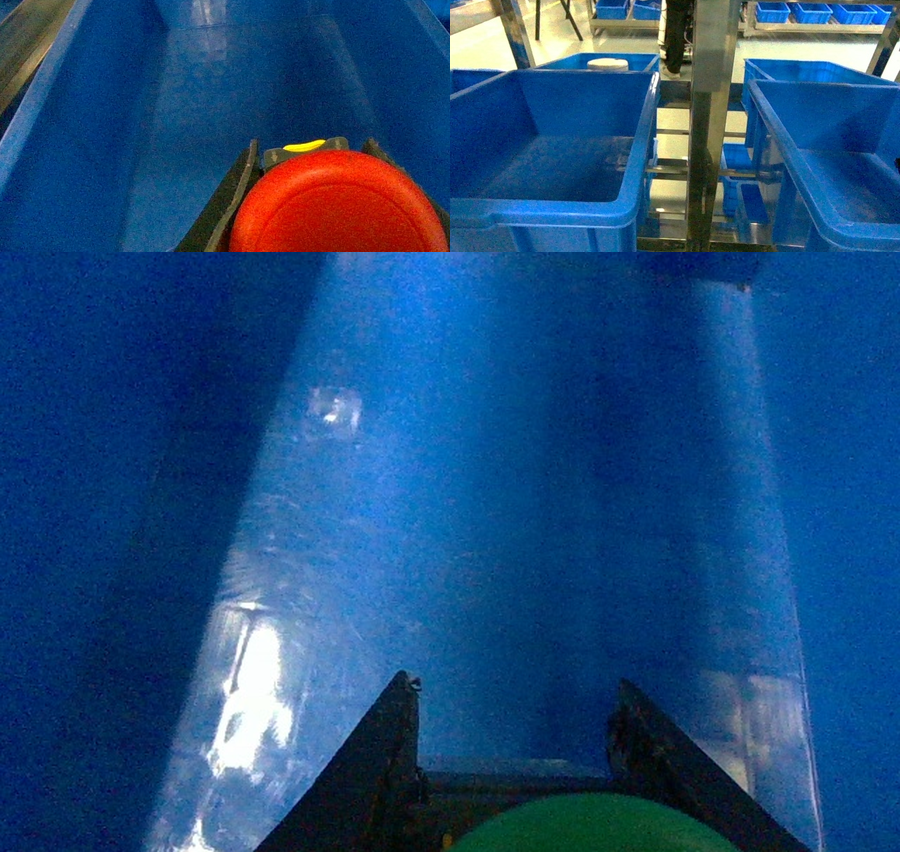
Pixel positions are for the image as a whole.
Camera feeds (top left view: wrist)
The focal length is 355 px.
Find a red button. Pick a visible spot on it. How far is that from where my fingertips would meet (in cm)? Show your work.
Where the fingertips would meet: pixel (309, 160), depth ≈ 10.0 cm
Red button: pixel (339, 222), depth ≈ 6.2 cm
Forward = object depth − fingertip depth = 6.2 − 10.0 = -3.8 cm
Right of the fingertips ≈ 0.2 cm
Down from the fingertips ≈ 0.2 cm
Total distance = √(forward² + right² + down²) = √((-3.8)² + 0.2² + 0.2²) = 3.8 cm
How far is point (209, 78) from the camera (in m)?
0.533
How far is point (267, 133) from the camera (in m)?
0.456
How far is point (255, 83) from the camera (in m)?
0.522
